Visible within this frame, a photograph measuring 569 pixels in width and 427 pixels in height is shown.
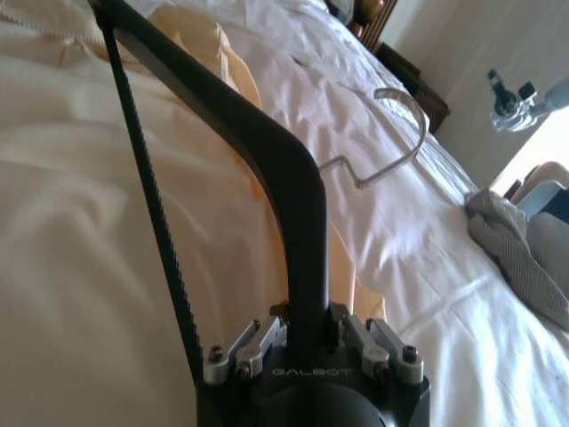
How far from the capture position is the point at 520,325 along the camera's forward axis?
50.8 cm

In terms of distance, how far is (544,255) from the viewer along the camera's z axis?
2.480 feet

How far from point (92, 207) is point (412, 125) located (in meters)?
1.223

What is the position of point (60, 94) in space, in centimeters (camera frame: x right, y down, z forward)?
(-20.2, -8.3, 25.2)

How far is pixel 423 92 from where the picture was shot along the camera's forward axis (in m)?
2.422

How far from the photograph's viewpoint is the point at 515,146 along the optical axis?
251.9 cm

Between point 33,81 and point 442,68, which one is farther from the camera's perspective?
point 442,68

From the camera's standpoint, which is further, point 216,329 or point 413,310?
point 413,310

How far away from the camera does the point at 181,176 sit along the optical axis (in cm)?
27.5

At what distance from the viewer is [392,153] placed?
29.95 inches

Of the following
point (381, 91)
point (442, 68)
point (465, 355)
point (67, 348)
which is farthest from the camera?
point (442, 68)

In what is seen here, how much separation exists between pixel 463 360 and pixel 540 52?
10.035ft

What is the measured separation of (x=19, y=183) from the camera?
19.5 cm

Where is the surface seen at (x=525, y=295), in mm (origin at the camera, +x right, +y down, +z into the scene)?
(535, 128, 645)

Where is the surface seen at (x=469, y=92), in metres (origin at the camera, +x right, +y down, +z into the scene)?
(1.743, -0.918, 2.748)

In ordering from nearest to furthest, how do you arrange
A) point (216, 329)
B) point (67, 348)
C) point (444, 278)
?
1. point (67, 348)
2. point (216, 329)
3. point (444, 278)

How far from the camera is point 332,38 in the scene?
0.979 metres

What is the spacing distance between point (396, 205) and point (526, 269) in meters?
0.367

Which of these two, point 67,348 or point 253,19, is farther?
point 253,19

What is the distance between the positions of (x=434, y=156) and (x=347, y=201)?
2.590 ft

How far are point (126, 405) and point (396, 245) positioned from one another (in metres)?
0.399

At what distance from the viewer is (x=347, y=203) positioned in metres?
0.456

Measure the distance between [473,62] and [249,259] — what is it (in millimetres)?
3275
